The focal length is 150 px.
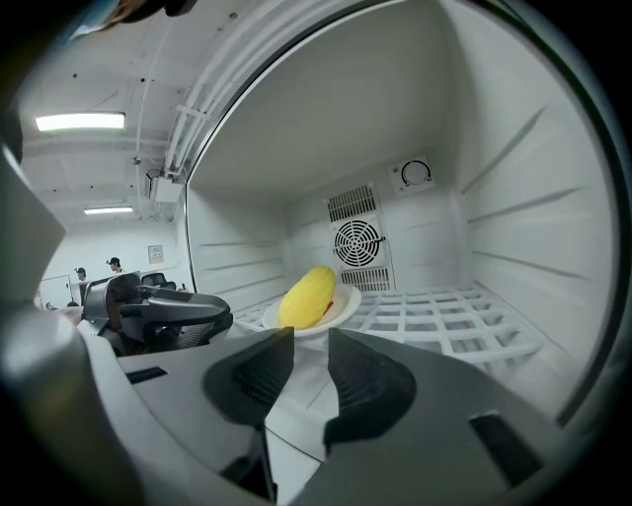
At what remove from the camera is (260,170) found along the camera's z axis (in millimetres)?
209

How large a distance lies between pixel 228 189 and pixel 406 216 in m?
0.302

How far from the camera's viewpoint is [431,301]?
14.7cm

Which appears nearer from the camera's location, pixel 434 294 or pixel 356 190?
pixel 434 294

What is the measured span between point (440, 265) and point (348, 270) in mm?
157

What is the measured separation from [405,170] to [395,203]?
2.23 inches

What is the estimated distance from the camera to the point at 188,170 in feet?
0.607

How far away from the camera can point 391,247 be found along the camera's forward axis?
227 millimetres

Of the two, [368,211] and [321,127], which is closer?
[321,127]

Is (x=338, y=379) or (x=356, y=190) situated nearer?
(x=338, y=379)

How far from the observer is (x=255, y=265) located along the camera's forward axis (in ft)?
0.931

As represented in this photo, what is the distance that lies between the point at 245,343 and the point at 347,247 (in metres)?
0.222

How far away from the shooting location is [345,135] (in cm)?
16.0

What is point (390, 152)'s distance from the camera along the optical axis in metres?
0.195

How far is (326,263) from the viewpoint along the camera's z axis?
0.301 m

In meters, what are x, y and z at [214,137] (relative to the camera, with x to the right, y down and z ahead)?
(-0.112, -0.132, 0.128)

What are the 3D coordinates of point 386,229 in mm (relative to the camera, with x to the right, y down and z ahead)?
(122, -38, 228)
